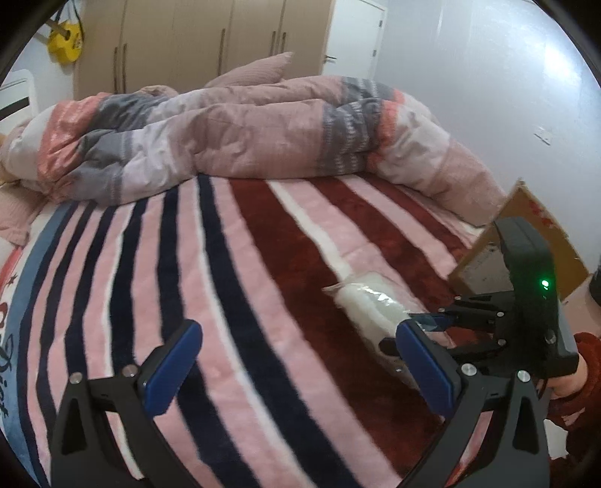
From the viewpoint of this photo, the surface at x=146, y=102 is 15 in away.
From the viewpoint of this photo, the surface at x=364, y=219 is 15 in away.
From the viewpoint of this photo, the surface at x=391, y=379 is 8 in away.
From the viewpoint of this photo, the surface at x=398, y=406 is 7 in away.
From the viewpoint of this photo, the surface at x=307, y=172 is 18 in away.
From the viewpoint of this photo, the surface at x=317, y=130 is 15 in away.
